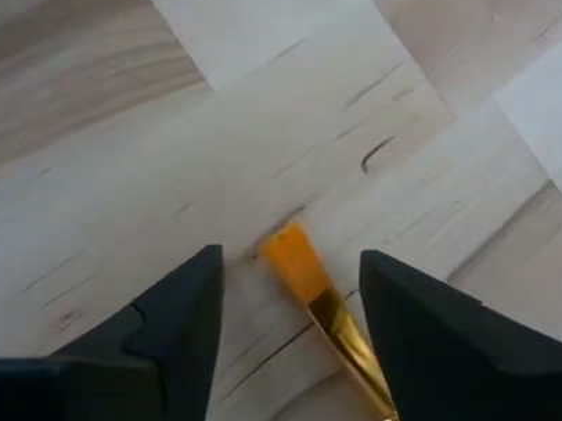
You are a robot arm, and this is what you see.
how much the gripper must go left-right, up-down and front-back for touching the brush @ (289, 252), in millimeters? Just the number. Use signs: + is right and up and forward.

-1, 2, 4

